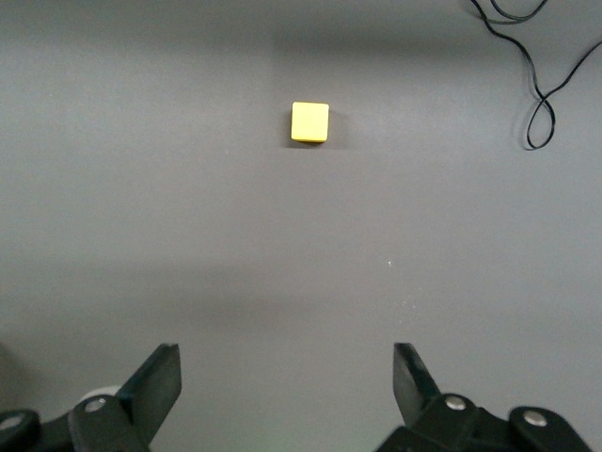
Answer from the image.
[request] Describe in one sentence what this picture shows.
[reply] A small yellow block sits on a plain grey surface, with a looped black cable at the upper right and two black gripper fingers at the bottom.
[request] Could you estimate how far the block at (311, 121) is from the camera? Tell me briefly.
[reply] Around 50.8 cm.
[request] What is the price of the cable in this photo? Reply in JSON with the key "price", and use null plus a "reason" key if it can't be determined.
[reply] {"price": null, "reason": "The photo does not show what it cost."}
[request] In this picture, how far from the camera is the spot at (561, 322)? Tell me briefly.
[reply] Looks like 59.2 cm.
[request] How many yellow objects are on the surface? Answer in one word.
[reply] One
